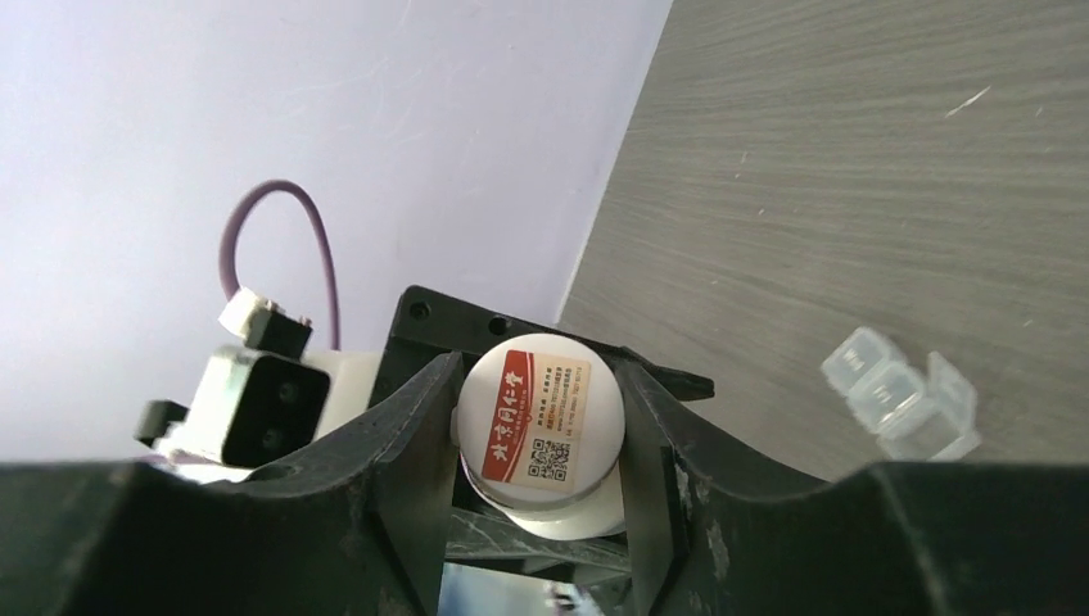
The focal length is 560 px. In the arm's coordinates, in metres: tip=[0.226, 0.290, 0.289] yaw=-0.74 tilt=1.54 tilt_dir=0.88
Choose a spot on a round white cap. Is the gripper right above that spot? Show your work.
Round white cap: pixel (540, 425)
Going straight down, the gripper lands at: (1048, 518)
Offset right in the image ≈ 0.012 m, ignoring height (the point only appears left of the landing spot because of the viewpoint)
Offset up in the image ≈ -0.022 m, ignoring height (the point only appears above the landing spot because of the viewpoint)
Image right, in the arm's axes = (cos(yaw), sin(yaw)) = (cos(-0.74), sin(-0.74)) = (0.738, -0.674)
Image up, in the arm's axes = (-sin(yaw), cos(yaw)) = (0.674, 0.738)
Move = offset right * image right + offset up * image up = 0.012 * (0.738, -0.674) + (-0.022) * (0.674, 0.738) = (-0.006, -0.024) m
Target = tip + move = (0.226, 0.290) + (-0.006, -0.024) = (0.220, 0.266) m
Distance to move = sqrt((-0.006)^2 + (-0.024)^2) = 0.025 m
Lined up (within 0.02 m)? 0.025 >= 0.02, so no
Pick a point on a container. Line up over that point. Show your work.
Container: pixel (902, 397)
Going straight down, the gripper lands at: (1048, 518)
Offset right in the image ≈ -0.029 m
Offset up in the image ≈ 0.069 m
Image right, in the arm's axes = (cos(yaw), sin(yaw)) = (cos(-0.74), sin(-0.74)) = (0.738, -0.674)
Image up, in the arm's axes = (-sin(yaw), cos(yaw)) = (0.674, 0.738)
Move = offset right * image right + offset up * image up = -0.029 * (0.738, -0.674) + 0.069 * (0.674, 0.738) = (0.025, 0.070) m
Target = tip + move = (0.226, 0.290) + (0.025, 0.070) = (0.251, 0.360) m
Distance to move = sqrt(0.025^2 + 0.070^2) = 0.074 m
Lined up already (within 0.02 m)? 0.074 >= 0.02, so no
